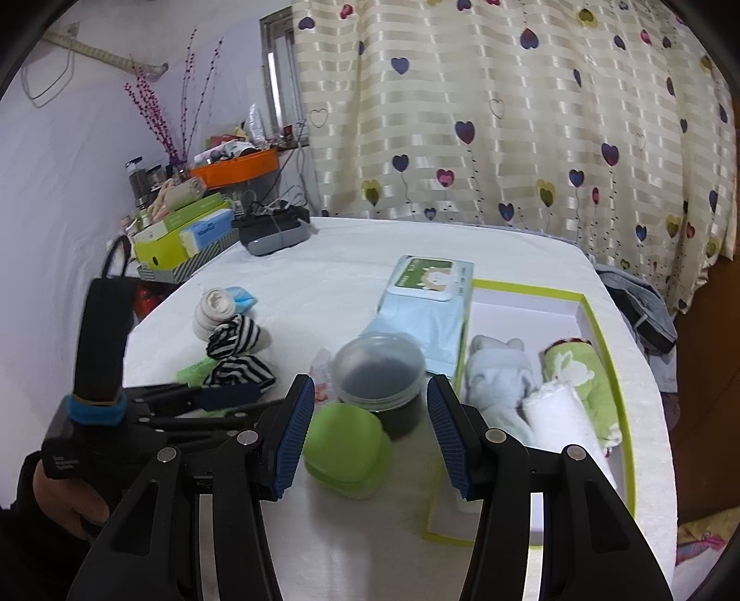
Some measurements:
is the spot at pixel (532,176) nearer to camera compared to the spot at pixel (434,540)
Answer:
no
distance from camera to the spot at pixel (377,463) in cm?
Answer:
15.3 centimeters
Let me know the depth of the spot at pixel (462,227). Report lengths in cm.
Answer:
53.8 centimeters
